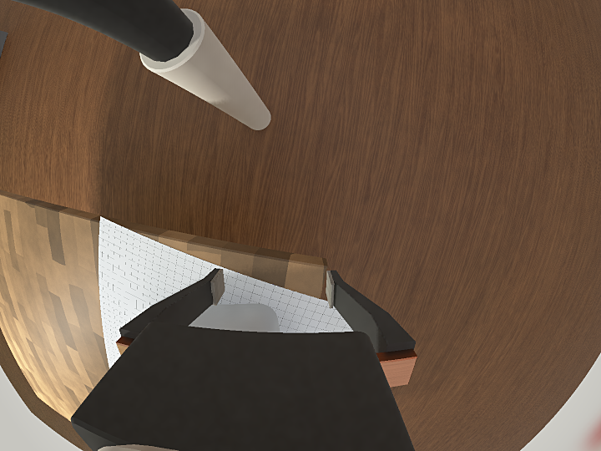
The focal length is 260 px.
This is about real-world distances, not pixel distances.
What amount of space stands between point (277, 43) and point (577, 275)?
90.43 inches

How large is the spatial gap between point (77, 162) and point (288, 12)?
3.767 ft

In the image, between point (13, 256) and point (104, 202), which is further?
point (104, 202)

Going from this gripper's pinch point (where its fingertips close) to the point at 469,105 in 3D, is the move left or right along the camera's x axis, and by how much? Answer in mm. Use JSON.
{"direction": "right", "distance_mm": 709}

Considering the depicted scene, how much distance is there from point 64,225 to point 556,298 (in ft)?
7.542

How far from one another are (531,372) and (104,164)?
315.4 centimetres

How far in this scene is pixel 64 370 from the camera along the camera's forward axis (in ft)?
1.298

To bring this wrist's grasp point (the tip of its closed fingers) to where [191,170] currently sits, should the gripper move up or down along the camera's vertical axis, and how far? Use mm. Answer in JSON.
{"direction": "up", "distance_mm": 243}

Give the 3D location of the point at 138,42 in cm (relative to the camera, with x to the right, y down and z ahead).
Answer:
(-15.0, -17.0, 16.0)

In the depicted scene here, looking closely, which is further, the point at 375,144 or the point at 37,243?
the point at 375,144

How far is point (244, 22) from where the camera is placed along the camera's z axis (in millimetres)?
740

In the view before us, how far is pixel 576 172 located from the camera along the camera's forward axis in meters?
0.842

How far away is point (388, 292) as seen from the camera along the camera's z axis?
100.5 cm

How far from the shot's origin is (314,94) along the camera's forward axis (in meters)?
0.817

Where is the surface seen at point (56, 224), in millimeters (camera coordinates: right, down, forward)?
(-415, -2, 293)

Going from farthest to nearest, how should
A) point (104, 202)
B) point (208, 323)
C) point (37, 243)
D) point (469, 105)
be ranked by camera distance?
1. point (104, 202)
2. point (469, 105)
3. point (37, 243)
4. point (208, 323)

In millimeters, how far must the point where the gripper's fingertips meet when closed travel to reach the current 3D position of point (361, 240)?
820

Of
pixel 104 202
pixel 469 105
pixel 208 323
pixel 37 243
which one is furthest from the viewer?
pixel 104 202

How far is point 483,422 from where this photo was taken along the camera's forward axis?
1375mm

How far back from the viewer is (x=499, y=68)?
74.6 cm

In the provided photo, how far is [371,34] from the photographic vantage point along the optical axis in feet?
2.457

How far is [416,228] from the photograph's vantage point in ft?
3.066

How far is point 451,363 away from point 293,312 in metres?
1.367

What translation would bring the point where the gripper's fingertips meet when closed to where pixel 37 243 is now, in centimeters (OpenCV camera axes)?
(-49.1, -0.2, 13.7)

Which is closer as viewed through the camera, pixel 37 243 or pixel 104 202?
pixel 37 243

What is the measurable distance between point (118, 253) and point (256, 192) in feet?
2.077

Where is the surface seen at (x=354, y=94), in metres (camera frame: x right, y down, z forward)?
(0.192, -0.465, 0.814)
